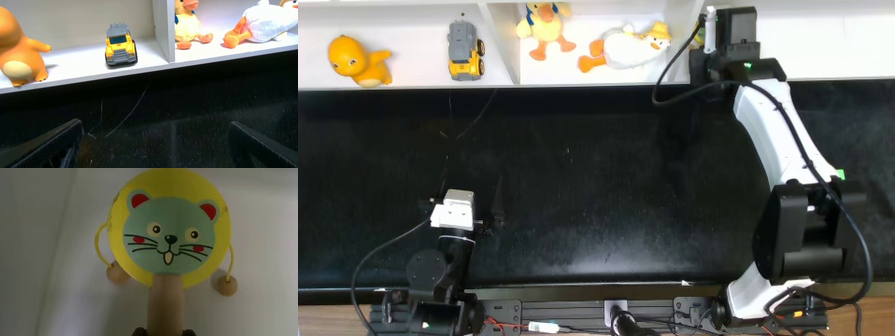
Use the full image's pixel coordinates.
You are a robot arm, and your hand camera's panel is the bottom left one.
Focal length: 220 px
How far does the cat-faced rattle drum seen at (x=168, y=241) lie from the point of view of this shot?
About 9.4 centimetres from the camera.
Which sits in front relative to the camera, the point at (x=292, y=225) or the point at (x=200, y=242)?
It looks like the point at (x=200, y=242) is nearer.
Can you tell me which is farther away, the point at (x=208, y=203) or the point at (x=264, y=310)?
The farther one is the point at (x=264, y=310).
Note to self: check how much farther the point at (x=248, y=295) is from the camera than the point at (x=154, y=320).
Close to 3.2 centimetres.
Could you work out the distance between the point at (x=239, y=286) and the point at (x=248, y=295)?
About 0.7 centimetres apart.
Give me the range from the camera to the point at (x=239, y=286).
Roughly 12.3 centimetres from the viewpoint.
